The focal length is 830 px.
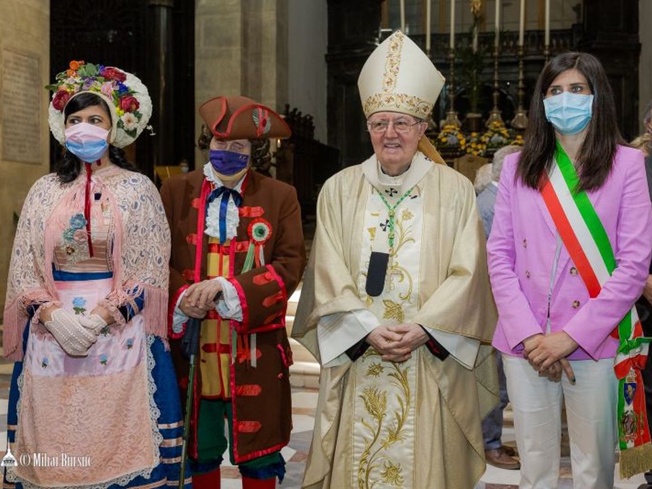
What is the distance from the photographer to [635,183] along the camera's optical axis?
2653 millimetres

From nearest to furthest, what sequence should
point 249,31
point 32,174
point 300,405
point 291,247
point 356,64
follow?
point 291,247 < point 300,405 < point 32,174 < point 249,31 < point 356,64

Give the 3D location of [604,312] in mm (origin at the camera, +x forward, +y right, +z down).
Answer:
(2567, 864, 212)

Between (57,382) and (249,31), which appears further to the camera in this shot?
(249,31)

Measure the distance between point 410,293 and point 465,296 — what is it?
194mm

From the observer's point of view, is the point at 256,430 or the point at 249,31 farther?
the point at 249,31

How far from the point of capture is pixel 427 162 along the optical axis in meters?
3.00

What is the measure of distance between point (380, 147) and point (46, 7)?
19.8ft

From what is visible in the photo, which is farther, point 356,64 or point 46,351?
point 356,64

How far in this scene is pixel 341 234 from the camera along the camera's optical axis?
2.97 m

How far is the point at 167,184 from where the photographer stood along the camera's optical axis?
3226 mm

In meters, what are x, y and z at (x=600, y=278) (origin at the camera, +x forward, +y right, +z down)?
(2.64, 0.88, 0.11)

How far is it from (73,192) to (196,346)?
0.73 metres

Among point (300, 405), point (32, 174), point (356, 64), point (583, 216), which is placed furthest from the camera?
point (356, 64)

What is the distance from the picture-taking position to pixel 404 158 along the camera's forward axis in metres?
2.88

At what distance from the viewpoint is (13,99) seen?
7374 mm

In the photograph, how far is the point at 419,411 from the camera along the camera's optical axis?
2836 millimetres

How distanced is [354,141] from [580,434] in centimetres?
1046

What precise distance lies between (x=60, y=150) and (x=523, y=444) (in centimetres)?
983

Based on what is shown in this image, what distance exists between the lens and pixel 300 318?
3.06 meters

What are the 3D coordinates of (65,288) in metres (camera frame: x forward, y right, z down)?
(2.97, -0.94, 0.16)

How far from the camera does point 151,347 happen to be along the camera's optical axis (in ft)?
10.0

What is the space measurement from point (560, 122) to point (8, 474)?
7.56 feet
